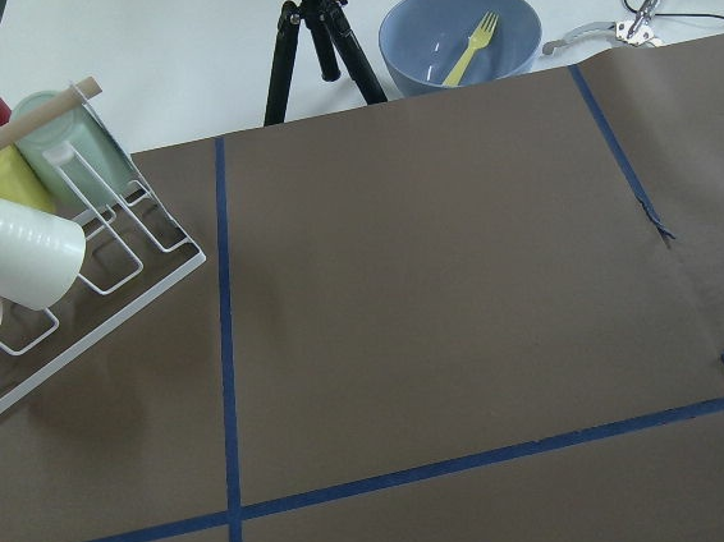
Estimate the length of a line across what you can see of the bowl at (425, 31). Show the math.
Real span ≈ 19.6 cm
Opposite edges: (380, 49), (537, 19)
Apparent span = sqrt((537 - 380)^2 + (49 - 19)^2) = 160 px
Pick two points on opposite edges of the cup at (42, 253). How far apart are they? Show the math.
Real span ≈ 7.3 cm
Opposite edges: (42, 212), (42, 308)
Apparent span = 308 - 212 = 96 px
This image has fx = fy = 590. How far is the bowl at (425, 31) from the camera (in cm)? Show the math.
Depth = focal length * real span / apparent span = 590 * 19.6 / 160 = 72.3 cm
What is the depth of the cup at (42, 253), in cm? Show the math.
Depth = focal length * real span / apparent span = 590 * 7.3 / 96 = 44.9 cm
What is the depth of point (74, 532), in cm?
44.9
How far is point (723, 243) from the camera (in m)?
0.53
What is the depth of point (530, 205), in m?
0.57
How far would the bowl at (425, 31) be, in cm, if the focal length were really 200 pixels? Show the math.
Depth = focal length * real span / apparent span = 200 * 19.6 / 160 = 24.5 cm
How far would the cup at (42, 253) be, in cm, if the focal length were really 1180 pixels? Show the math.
Depth = focal length * real span / apparent span = 1180 * 7.3 / 96 = 89.7 cm
